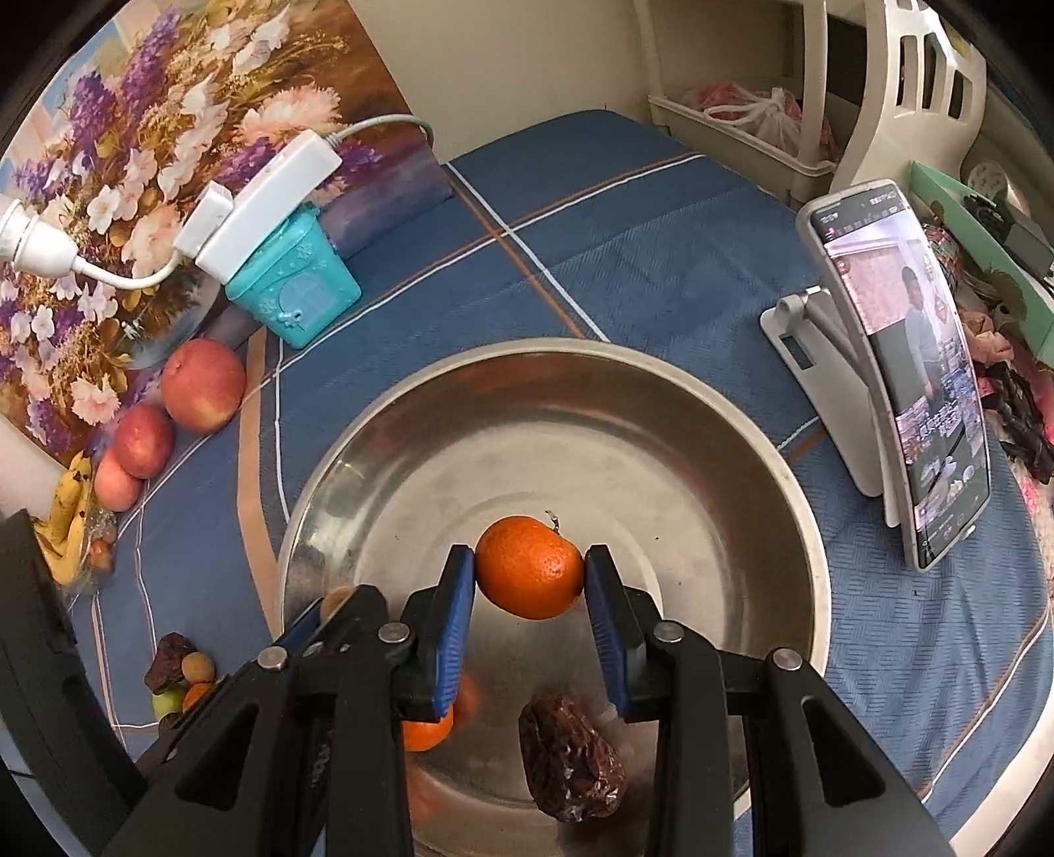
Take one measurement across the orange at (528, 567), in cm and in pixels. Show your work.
Real span ≈ 3.0 cm
Edge pixels: (509, 613), (547, 526)
Span in pixels = √((547 − 509)² + (613 − 526)²) = 95 px
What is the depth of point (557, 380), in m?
0.17
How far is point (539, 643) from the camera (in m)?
0.15
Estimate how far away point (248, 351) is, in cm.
29.9
